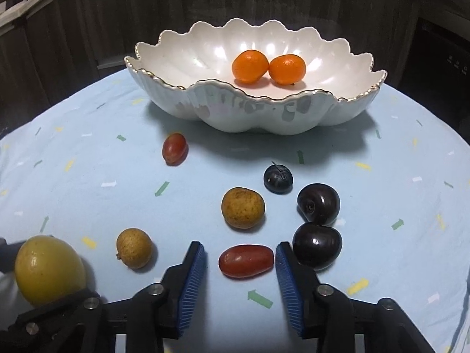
If someone looked at this image through the back of the sheet, on which side of the oblong red tomato @ (246, 261) would they see the red grape @ (174, 148), left or right? Return JSON.
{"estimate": "right"}
Turn the picture a quarter turn counterclockwise: would the red grape @ (174, 148) be below or above the oblong red tomato @ (246, 261)? Return JSON.
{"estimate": "below"}
